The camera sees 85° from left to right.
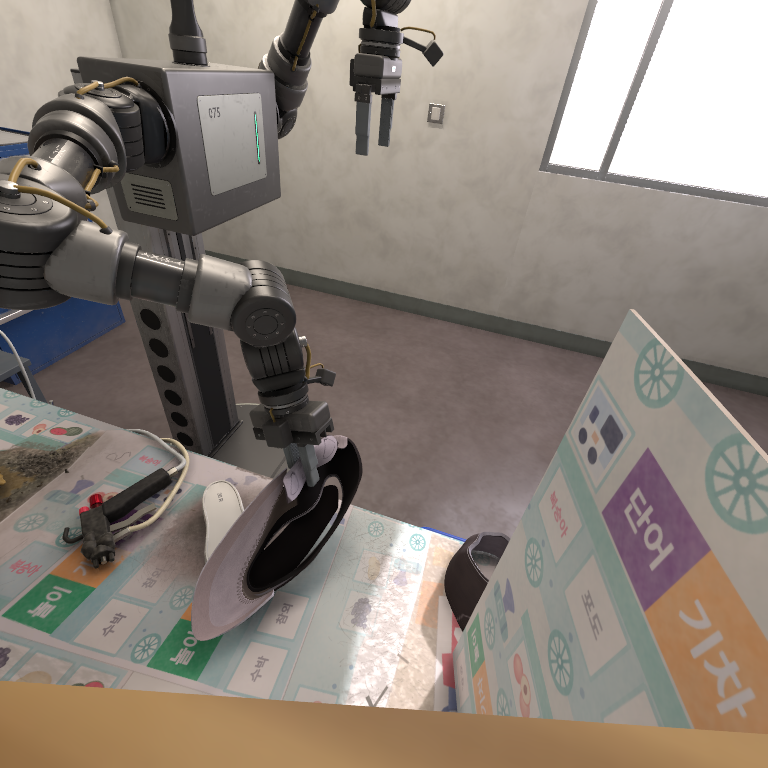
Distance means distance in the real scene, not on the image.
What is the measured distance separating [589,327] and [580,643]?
268.1 centimetres

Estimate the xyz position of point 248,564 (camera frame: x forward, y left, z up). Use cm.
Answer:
(58.7, 19.2, -25.6)

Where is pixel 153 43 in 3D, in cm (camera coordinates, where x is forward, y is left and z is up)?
(245.0, 136.4, 201.5)

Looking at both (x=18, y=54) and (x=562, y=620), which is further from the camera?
(x=18, y=54)

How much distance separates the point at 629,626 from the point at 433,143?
2.550 meters

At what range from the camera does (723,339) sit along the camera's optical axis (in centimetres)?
242.4

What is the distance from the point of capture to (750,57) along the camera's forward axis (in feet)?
5.910

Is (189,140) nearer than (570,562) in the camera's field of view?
No

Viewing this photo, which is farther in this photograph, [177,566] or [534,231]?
[534,231]

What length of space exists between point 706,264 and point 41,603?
2934mm

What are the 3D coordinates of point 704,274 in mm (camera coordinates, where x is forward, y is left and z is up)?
(2266, -1755, 599)

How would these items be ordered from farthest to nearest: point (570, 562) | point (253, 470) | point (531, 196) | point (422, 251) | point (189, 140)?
point (422, 251)
point (531, 196)
point (253, 470)
point (189, 140)
point (570, 562)

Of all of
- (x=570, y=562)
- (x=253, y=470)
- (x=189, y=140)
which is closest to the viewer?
(x=570, y=562)

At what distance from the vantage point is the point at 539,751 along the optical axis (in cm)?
6.6

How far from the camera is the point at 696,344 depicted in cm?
248.6

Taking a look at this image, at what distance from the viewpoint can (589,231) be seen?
2317 mm

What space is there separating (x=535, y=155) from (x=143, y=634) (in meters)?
2.516

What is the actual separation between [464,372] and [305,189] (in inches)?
61.38

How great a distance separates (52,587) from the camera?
611mm

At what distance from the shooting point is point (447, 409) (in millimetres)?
2152

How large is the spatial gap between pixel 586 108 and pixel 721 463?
2.510 m

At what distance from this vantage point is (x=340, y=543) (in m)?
0.709

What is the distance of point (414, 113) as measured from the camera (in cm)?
225.0
